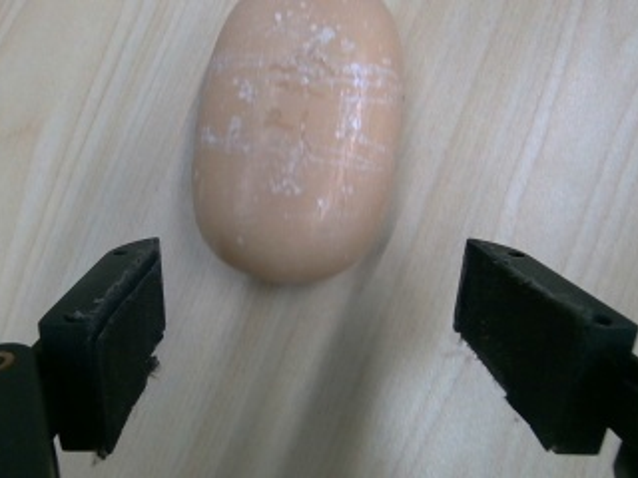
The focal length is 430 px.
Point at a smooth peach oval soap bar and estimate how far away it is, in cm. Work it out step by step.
Position in the image: (300, 102)
Edge pixels: (196, 141), (397, 141)
Size in the image = 397 − 196 = 201 px
Actual size ≈ 5.6 cm
Depth = focal length × actual size / size in the image = 430 × 5.6 / 201 = 12.0 cm
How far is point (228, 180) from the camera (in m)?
0.12
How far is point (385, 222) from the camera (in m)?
0.14
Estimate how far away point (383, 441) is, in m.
0.13
